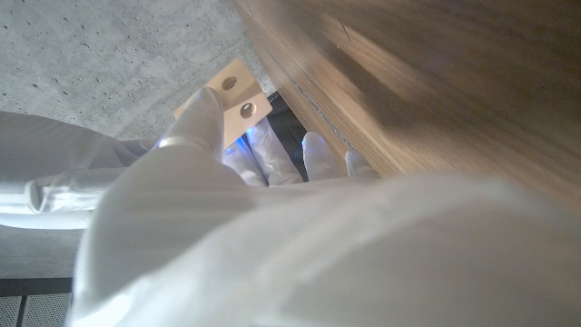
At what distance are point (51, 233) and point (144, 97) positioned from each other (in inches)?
31.41

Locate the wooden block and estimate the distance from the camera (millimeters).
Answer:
(231, 94), 155 millimeters

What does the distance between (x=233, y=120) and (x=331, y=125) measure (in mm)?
251

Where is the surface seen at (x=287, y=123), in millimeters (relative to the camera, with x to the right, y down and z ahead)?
(5, -157, 768)

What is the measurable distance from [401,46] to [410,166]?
0.363 feet

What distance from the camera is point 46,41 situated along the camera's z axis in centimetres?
51.5

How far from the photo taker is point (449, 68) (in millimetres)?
107

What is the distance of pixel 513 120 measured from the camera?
0.093 meters

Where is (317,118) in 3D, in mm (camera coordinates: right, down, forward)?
(70, -104, 452)

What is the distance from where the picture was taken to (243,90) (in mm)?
155

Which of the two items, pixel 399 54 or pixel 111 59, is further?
pixel 111 59

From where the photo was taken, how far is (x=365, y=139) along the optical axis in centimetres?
26.6

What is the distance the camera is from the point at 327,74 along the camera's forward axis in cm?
26.4

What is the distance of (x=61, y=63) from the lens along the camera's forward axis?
1.814 feet

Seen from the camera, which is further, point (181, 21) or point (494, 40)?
point (181, 21)

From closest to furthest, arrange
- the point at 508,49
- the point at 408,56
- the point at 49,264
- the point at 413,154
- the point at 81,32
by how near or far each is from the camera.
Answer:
the point at 508,49 → the point at 408,56 → the point at 413,154 → the point at 81,32 → the point at 49,264

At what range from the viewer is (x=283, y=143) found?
734 mm
